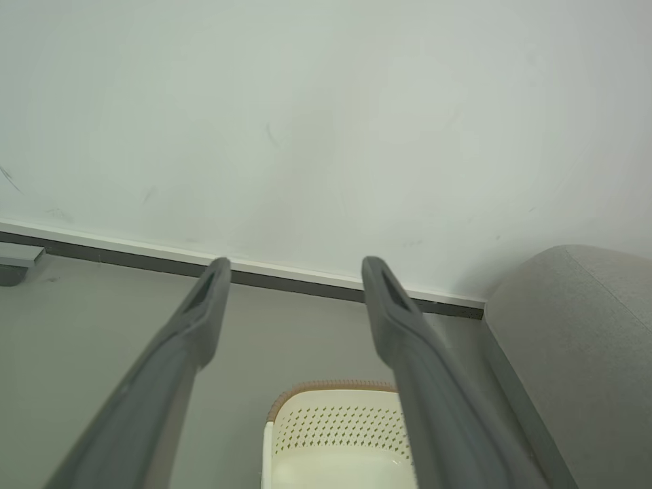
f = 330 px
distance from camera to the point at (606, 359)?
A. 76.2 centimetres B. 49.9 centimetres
B. 49.9 centimetres
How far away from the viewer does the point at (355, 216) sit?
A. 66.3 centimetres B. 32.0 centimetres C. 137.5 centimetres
A. 66.3 centimetres
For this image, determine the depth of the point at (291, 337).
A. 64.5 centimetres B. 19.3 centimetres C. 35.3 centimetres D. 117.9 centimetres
A. 64.5 centimetres
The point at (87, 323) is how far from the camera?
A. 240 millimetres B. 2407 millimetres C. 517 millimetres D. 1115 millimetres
C. 517 millimetres
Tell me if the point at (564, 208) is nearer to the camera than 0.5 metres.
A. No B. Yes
A. No
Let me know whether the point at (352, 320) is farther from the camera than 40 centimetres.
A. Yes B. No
A. Yes
